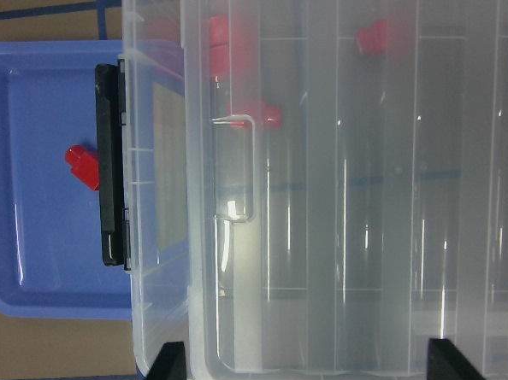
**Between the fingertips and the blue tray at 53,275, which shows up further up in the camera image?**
the blue tray at 53,275

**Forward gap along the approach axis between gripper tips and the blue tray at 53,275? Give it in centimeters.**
about 33.1 cm

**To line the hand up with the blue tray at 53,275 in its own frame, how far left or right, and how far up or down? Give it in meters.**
left by 0.292 m and down by 0.068 m

